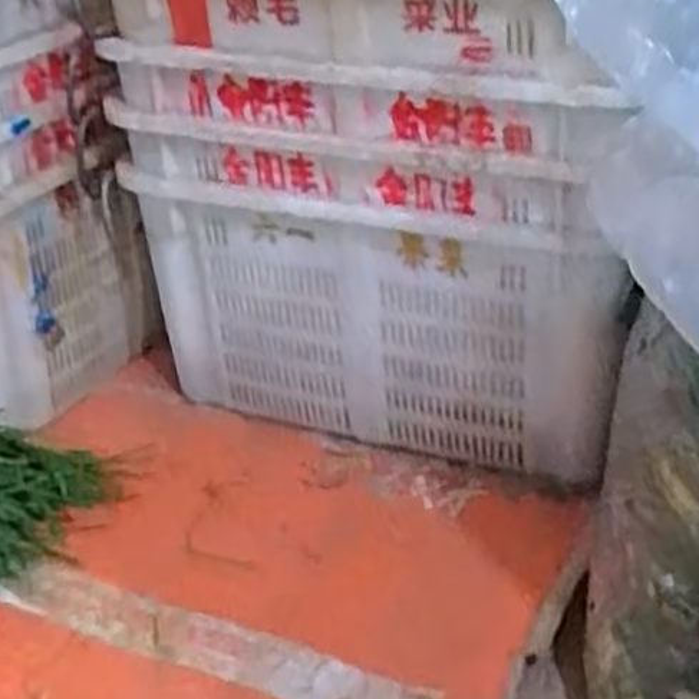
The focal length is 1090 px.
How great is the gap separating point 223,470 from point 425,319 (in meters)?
0.332

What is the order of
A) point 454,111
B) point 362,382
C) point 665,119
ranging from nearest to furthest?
point 665,119 < point 454,111 < point 362,382

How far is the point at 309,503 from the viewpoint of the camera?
1356mm

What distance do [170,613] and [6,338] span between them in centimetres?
42.0

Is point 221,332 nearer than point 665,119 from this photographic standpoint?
No

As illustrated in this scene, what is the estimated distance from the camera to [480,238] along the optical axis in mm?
1141

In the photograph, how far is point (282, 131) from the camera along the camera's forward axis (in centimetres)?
121.8

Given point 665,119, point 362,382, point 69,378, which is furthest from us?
point 69,378

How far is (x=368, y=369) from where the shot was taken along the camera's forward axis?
51.81 inches

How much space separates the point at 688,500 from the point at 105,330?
0.890 meters

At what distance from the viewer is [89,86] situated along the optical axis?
137.1 cm

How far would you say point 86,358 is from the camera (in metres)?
1.481

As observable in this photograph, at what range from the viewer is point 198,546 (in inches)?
50.75

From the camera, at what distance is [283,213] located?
4.042ft

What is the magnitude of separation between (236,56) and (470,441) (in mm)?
522

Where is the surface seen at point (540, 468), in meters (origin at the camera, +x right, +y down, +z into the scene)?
(0.224, 0.139, 1.286)

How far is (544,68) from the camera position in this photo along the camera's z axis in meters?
0.998

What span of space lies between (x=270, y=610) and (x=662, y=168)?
656 millimetres

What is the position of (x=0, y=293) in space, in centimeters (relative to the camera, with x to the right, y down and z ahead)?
(-41.6, -6.8, 133.5)

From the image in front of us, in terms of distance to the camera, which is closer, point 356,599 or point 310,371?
point 356,599

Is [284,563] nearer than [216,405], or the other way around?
[284,563]

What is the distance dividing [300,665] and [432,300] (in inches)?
15.87

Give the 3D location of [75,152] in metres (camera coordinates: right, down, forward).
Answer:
(-0.328, -0.236, 1.318)
